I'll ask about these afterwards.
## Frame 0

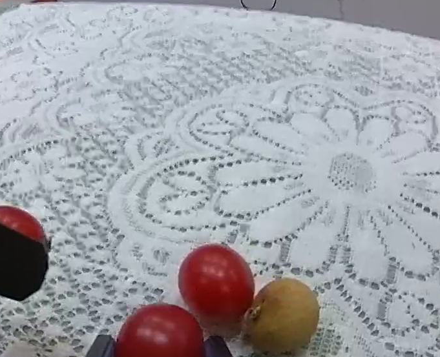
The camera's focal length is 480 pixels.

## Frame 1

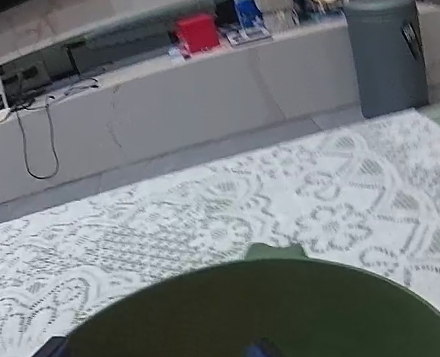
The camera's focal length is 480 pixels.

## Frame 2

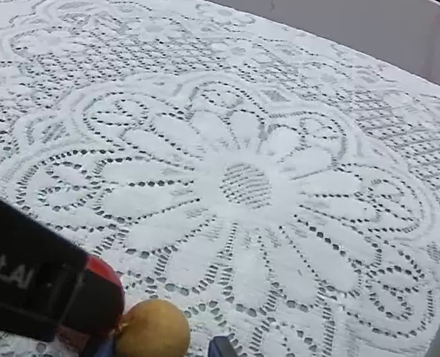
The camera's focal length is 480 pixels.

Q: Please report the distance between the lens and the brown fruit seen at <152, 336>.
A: 6 inches
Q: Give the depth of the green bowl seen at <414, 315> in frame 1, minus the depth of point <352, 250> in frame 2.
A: -2 inches
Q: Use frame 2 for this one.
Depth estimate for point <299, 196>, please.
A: 10 inches
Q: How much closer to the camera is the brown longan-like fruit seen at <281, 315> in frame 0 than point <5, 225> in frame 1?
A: 16 inches
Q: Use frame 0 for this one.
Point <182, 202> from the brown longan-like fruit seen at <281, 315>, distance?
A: 4 inches
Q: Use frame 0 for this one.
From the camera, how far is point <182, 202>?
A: 10 inches
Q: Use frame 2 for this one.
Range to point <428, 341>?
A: 8 inches
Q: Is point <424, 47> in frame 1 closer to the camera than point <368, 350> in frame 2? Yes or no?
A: no
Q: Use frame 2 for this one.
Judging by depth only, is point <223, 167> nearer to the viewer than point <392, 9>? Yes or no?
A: yes
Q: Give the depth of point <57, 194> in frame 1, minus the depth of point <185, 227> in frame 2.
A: 58 inches
